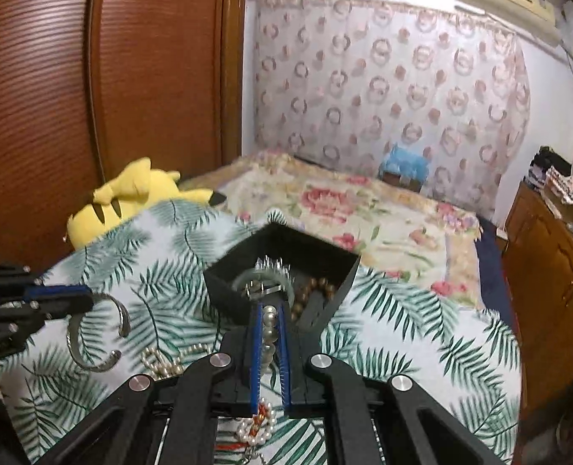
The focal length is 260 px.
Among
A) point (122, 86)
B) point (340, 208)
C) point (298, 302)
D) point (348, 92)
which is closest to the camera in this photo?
point (298, 302)

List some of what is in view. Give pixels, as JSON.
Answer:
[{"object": "bangle", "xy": [97, 332]}]

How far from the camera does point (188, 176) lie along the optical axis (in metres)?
1.255

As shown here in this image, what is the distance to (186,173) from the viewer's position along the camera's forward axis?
1.252 metres

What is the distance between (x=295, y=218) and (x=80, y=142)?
0.902 meters

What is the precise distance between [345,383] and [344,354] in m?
0.201

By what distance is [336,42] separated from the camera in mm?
1609

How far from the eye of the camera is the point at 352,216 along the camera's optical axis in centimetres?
107.0

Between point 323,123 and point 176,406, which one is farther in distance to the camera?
point 323,123

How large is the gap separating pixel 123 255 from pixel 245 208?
2.328 ft

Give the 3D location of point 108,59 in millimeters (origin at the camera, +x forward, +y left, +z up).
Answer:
(629, 640, 658)

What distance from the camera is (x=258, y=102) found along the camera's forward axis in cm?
216.1

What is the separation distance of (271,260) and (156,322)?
0.559 feet

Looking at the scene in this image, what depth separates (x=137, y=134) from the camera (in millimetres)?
909

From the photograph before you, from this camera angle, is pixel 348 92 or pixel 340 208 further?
pixel 348 92

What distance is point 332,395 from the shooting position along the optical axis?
0.064 metres

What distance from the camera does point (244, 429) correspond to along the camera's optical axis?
0.174 m

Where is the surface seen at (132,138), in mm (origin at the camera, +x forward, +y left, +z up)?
(893, 628, 401)
